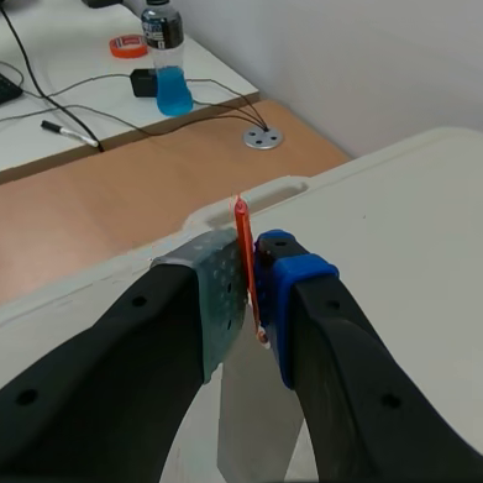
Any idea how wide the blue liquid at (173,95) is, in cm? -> 5.9 centimetres.
